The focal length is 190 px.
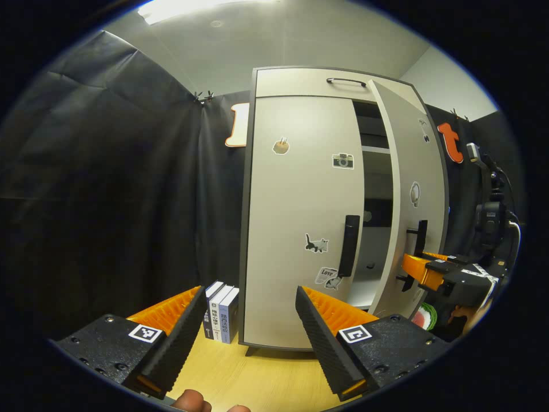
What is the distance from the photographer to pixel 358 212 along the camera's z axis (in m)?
0.358

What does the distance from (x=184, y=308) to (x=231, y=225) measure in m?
0.799

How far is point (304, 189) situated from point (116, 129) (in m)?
0.560

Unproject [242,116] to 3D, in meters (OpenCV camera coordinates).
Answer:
(-0.159, -0.548, 0.864)

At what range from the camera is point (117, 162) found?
0.371 metres

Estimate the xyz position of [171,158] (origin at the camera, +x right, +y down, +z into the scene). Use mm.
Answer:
(-431, -235, 660)

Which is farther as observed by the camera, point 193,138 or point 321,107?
point 193,138

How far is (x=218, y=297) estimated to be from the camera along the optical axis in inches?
21.03

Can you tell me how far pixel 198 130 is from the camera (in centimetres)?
88.6

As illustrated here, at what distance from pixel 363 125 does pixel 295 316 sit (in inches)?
27.54

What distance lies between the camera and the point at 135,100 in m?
0.374

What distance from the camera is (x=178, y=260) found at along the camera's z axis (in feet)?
2.355

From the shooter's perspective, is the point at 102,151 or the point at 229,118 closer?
the point at 102,151

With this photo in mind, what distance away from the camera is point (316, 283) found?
14.65 inches

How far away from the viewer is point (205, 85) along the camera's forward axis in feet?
3.173

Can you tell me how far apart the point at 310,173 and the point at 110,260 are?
60.6cm

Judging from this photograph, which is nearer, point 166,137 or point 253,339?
point 253,339

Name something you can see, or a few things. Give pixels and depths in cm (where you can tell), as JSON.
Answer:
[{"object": "wooden table", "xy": [253, 377]}, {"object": "shoe cabinet", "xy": [304, 229], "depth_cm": 37.8}]
